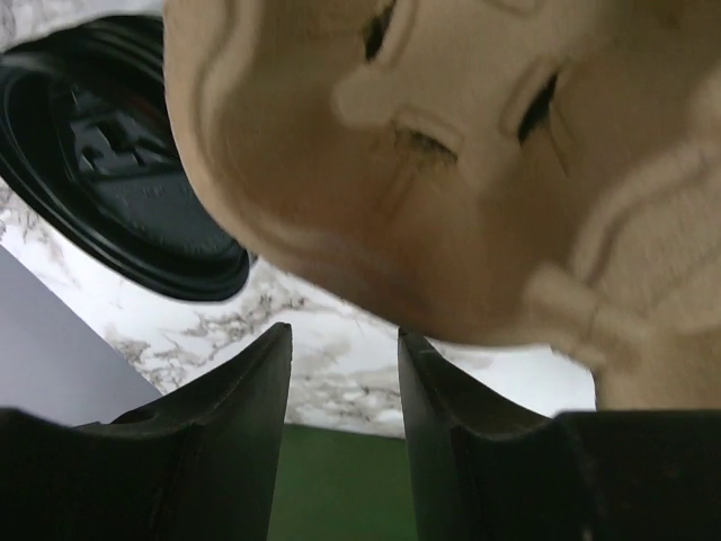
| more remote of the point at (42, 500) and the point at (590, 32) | The point at (590, 32). |
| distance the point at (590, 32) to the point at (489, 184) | 0.042 metres. |
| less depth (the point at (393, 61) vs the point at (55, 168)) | The point at (393, 61). |
